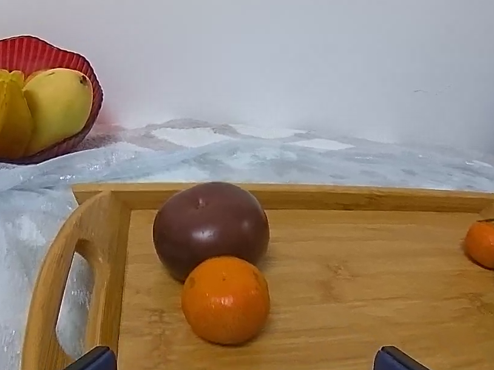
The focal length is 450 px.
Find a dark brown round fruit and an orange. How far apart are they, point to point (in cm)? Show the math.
Dark brown round fruit: pixel (212, 219), depth: about 24.1 cm
Orange: pixel (225, 301), depth: about 20.4 cm
Difference across the image: about 4.0 cm
Depth difference = 24.1 - 20.4 = 3.7 cm
Distance = sqrt(difference across the image^2 + depth difference^2) = sqrt(4.0^2 + 3.7^2) = 5.4 cm
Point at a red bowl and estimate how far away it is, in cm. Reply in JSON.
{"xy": [26, 54], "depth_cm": 48.8}
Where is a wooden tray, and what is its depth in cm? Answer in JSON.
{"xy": [363, 268], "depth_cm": 28.8}
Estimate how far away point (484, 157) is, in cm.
67.7
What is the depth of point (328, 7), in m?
0.58
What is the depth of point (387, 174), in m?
0.47
